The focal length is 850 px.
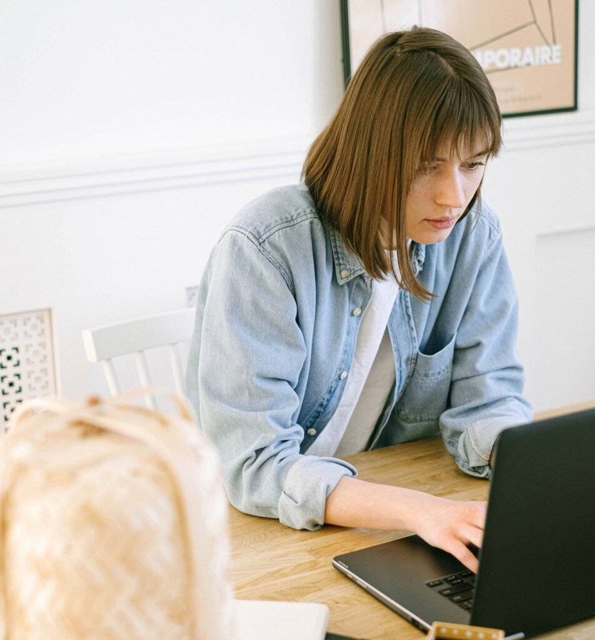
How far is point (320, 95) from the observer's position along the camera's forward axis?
2.17 metres

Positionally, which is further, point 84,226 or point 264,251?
point 84,226

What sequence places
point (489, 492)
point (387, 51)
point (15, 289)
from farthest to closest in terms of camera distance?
point (15, 289) > point (387, 51) > point (489, 492)

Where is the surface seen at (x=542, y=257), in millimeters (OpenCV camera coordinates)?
(752, -191, 2609)

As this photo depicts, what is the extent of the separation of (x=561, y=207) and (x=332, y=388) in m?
1.56

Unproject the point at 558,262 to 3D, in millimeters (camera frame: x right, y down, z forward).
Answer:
(815, -179, 2650)

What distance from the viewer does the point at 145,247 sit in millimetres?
2008

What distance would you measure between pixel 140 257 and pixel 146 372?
0.49 meters

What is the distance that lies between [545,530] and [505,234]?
73.4 inches

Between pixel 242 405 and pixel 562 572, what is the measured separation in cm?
48

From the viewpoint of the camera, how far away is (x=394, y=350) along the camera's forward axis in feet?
4.40

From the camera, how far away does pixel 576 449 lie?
28.0 inches

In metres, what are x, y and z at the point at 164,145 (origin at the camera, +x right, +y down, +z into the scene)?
(-0.31, -0.41, 2.00)

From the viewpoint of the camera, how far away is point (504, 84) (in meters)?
2.38

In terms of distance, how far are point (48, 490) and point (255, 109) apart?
5.65 feet

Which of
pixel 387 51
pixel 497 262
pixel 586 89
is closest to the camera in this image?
pixel 387 51

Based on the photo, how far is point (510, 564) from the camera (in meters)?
0.71

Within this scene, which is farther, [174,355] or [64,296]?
[64,296]

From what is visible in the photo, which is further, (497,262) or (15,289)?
(15,289)

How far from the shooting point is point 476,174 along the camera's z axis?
120 centimetres

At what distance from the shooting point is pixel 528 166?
248cm

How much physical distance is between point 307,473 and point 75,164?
1102 mm

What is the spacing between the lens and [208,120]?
2.04m
